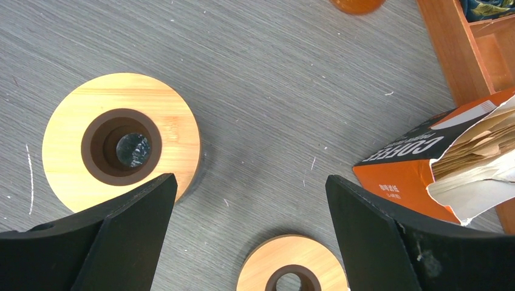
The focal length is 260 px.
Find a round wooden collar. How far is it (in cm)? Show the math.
Pixel: (122, 104)
Endpoints: (42, 149), (198, 130)
Apparent span = √((198 - 42)² + (149 - 130)²) = 157 px
Actual span ≈ 11.9 cm
Distance from the camera = focal length · actual span / apparent span = 260 · 11.9 / 157 = 19.7 cm
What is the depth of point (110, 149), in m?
0.22
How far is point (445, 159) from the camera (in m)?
0.24
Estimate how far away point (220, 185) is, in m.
0.31
